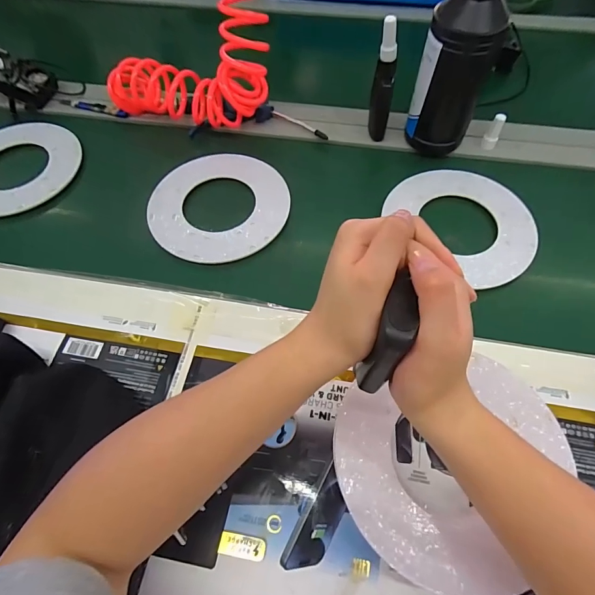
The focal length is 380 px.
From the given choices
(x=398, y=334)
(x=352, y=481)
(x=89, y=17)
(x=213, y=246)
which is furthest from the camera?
(x=89, y=17)

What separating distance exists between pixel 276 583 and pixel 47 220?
55.3 cm

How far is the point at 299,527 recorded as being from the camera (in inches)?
13.57

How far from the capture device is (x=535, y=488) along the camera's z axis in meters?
0.22

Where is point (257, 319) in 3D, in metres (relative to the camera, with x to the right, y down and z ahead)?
(-0.047, 0.026, 0.448)

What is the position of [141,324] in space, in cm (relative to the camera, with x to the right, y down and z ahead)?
(-18.4, 3.2, 44.8)

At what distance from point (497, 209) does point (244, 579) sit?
19.87 inches

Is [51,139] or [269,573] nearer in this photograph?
[269,573]

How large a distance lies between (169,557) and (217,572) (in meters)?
0.04

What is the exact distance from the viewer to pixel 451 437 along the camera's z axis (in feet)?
0.74

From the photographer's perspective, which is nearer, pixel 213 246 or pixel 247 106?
pixel 213 246

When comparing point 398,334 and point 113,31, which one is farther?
point 113,31

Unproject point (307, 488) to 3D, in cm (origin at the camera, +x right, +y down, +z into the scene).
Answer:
(1.0, 18.0, 35.8)

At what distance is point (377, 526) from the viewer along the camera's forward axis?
0.30 m

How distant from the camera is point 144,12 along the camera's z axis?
3.647 ft

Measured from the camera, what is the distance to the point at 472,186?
0.52 metres

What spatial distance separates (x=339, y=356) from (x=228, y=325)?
0.24m

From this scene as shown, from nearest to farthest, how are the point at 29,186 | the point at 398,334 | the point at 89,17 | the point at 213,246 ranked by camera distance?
the point at 398,334
the point at 213,246
the point at 29,186
the point at 89,17

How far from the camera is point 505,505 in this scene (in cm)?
23.1

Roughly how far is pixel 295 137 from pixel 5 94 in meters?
0.48

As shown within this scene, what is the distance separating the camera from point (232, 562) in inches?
13.14

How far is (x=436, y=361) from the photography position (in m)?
0.20

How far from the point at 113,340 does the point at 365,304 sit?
1.121 feet
